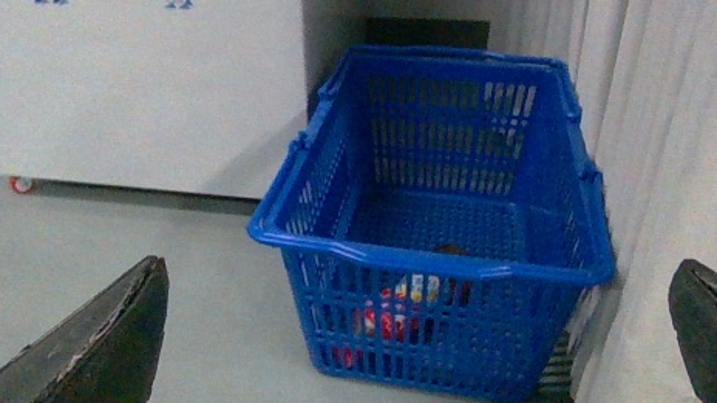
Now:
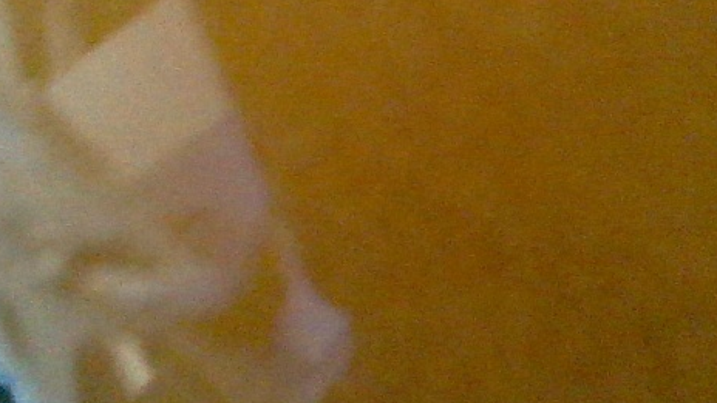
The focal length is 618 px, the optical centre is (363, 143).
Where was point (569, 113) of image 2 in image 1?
out of view
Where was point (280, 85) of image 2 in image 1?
out of view
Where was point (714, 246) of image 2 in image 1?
out of view
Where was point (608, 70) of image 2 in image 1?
out of view
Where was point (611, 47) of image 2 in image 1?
out of view
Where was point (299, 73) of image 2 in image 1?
out of view
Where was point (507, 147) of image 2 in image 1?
out of view
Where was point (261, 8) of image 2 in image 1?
out of view
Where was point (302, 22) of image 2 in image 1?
out of view
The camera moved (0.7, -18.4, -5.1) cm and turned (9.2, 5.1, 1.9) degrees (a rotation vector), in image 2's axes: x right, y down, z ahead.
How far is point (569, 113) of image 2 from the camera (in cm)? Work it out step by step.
In image 1: out of view, so can't triangulate
Estimated depth ≈ 11.8 cm
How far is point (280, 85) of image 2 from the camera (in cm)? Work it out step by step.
In image 1: out of view, so can't triangulate
Estimated depth ≈ 13.7 cm
